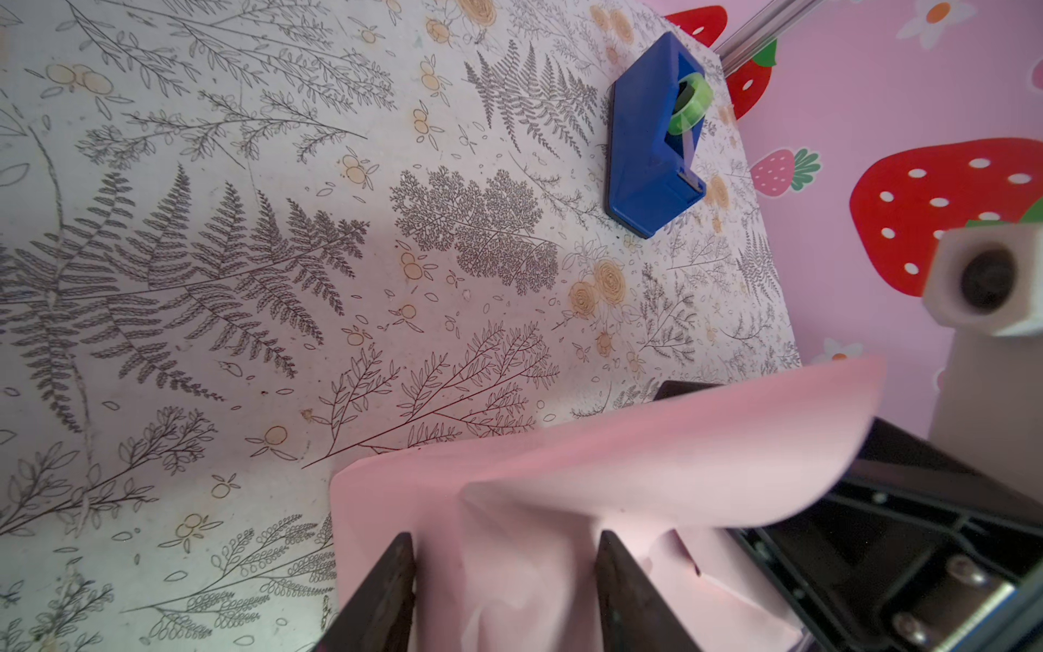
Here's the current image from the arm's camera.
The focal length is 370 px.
What's the minimum gripper opening that fits around the blue tape dispenser at (660, 93)?

8 cm

What depth would a depth sensor at the camera report for the blue tape dispenser at (660, 93)?

32 cm

